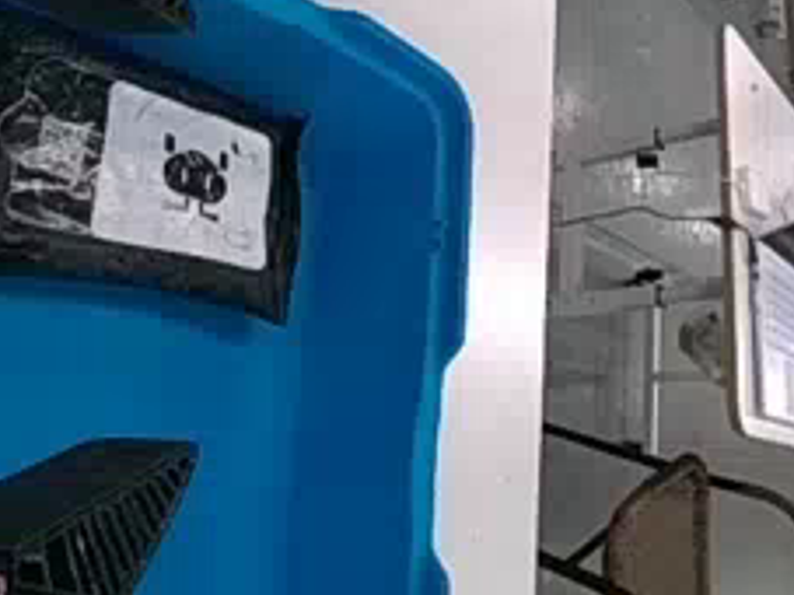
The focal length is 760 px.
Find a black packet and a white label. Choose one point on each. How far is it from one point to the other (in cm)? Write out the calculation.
Black packet: at (106, 176), depth ≈ 24.7 cm
White label: at (190, 162), depth ≈ 27.2 cm
Difference across the image ≈ 2.0 cm
Depth difference = 27.2 - 24.7 = 2.5 cm
Total distance = √(difference across the image² + depth difference²) = √(2.0² + 2.5²) = 3.2 cm
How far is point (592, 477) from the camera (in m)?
2.017
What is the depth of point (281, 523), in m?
0.320
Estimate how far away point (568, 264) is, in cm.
127.9
